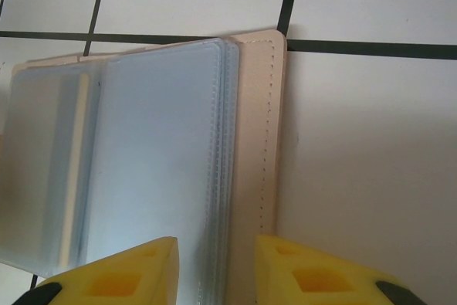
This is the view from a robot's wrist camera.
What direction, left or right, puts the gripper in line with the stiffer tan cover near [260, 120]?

The answer is right.

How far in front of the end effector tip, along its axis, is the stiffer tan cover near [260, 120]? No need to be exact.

Close to 0.02m.

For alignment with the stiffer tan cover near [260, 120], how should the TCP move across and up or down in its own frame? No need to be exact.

Move the gripper 0.01m right and 0.03m up.

